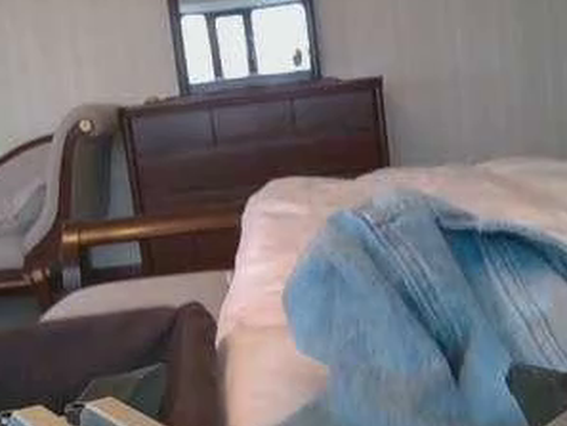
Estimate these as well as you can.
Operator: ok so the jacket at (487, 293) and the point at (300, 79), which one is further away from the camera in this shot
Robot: the point at (300, 79)
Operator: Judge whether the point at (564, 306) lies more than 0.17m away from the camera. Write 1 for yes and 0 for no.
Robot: 1
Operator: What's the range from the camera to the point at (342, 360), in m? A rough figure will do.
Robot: 0.39m
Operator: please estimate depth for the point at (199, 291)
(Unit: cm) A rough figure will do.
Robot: 159cm
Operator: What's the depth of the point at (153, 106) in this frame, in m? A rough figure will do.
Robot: 3.23m
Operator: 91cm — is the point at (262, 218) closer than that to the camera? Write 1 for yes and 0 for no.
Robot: 0
